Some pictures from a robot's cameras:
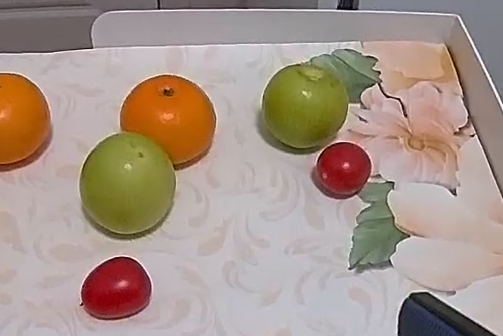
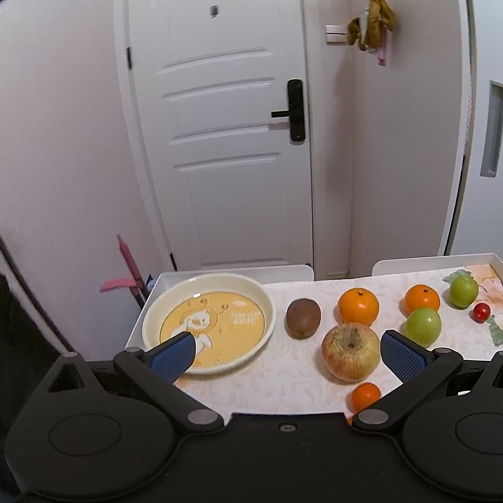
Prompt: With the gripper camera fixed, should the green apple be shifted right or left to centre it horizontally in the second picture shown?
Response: left

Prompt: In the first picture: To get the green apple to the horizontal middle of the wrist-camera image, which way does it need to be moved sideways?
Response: right

